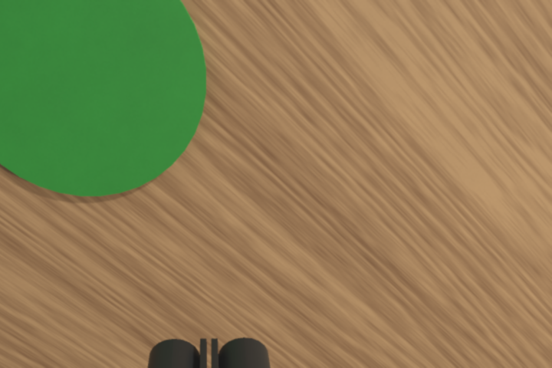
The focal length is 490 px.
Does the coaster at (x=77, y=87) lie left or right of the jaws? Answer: left
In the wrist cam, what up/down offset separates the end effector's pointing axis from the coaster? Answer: 5.1 centimeters up
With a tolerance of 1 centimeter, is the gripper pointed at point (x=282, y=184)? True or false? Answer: false
